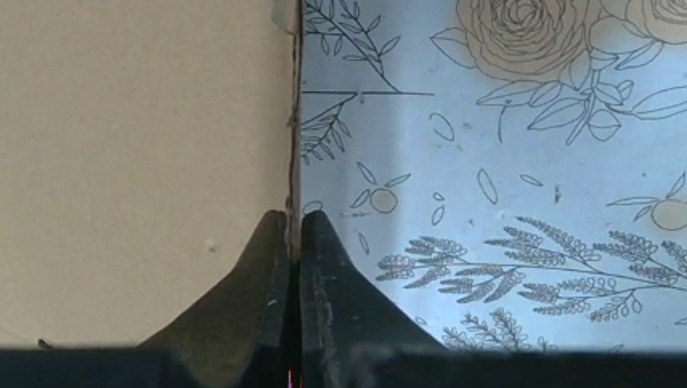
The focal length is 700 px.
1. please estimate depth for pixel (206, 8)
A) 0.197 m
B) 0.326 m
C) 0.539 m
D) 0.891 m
A
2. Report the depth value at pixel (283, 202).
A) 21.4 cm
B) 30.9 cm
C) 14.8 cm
A
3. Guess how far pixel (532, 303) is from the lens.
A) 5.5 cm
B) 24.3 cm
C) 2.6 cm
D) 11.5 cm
B
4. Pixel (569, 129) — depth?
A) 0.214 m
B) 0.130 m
A
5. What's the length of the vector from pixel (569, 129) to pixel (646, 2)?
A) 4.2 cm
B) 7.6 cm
A
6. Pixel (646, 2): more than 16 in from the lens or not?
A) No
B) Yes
A
